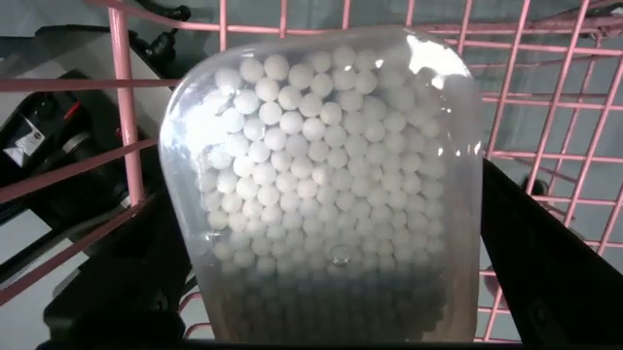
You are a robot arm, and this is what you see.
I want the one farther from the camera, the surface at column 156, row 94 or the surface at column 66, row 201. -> The surface at column 66, row 201
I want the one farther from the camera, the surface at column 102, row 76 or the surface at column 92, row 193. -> The surface at column 92, row 193
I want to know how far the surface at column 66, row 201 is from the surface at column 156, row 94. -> 304 mm
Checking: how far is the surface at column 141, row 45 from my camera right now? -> 567 mm
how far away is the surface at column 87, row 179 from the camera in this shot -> 630 mm
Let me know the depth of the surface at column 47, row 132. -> 625 mm
